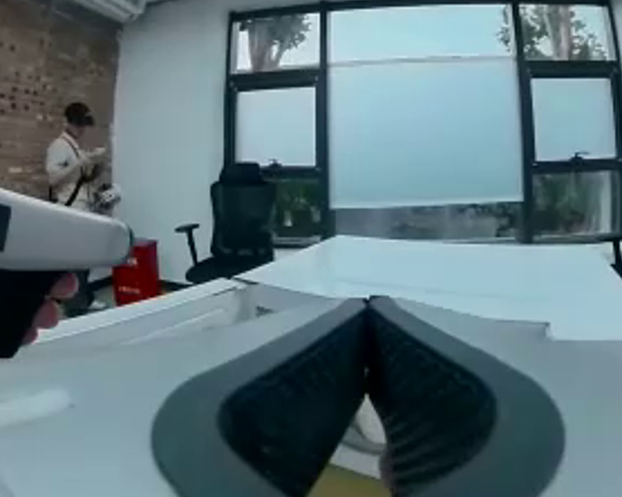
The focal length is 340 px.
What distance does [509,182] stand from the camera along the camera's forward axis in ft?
7.826

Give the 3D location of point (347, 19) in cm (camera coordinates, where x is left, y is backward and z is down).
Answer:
(-26.8, -245.6, -196.1)

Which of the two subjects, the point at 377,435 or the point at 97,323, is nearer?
the point at 97,323

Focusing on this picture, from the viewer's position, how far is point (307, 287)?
15.52 inches

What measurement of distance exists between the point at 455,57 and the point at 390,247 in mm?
2527

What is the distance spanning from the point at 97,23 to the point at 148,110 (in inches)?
39.04

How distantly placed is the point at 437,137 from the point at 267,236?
1.547 m

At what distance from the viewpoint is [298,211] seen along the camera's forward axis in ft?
9.830

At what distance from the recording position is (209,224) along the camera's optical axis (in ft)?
9.881

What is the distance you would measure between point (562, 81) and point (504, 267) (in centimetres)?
273.0

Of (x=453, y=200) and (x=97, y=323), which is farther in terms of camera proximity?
(x=453, y=200)

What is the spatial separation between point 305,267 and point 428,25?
2746 millimetres

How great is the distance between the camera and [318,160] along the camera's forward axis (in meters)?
2.818

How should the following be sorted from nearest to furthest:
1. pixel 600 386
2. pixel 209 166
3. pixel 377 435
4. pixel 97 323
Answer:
1. pixel 600 386
2. pixel 97 323
3. pixel 377 435
4. pixel 209 166

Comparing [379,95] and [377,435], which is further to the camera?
[379,95]

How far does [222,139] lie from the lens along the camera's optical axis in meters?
2.825

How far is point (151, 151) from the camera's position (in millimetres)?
3029

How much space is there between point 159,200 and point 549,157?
3.425 meters

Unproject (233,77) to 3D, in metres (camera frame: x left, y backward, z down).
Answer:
(0.754, -2.814, -1.507)

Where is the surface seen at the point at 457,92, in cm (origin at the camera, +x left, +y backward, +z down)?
(-117.5, -233.7, -121.6)

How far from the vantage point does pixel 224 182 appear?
102.45 inches

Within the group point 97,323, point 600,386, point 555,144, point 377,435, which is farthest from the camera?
point 555,144

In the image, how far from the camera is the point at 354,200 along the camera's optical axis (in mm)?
2826
